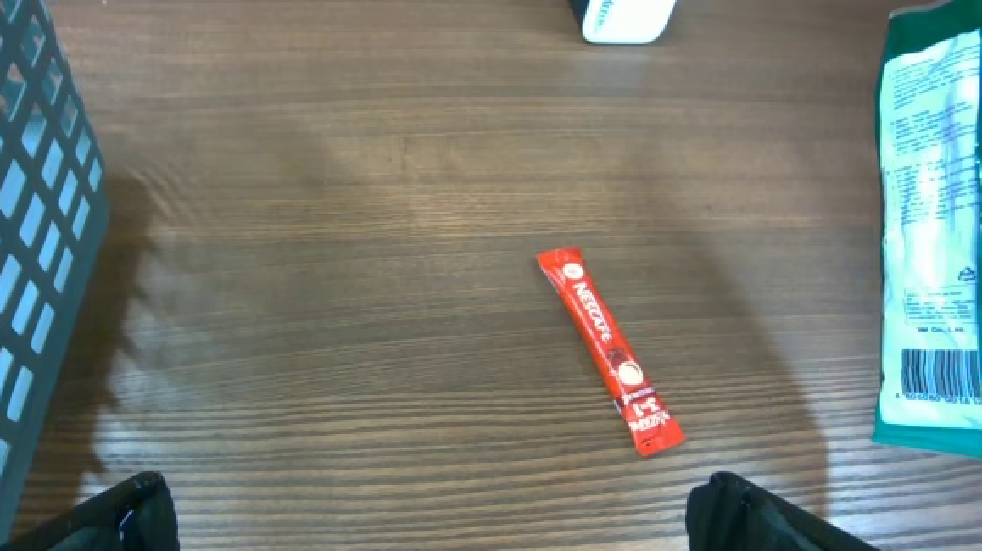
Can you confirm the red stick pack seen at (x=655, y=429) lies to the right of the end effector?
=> Yes
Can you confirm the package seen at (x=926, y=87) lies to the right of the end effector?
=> Yes
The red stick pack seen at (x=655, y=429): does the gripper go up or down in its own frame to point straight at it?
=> down
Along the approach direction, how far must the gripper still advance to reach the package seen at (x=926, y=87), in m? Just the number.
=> 0.233
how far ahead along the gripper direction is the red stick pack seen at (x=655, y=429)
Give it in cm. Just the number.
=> 20.5
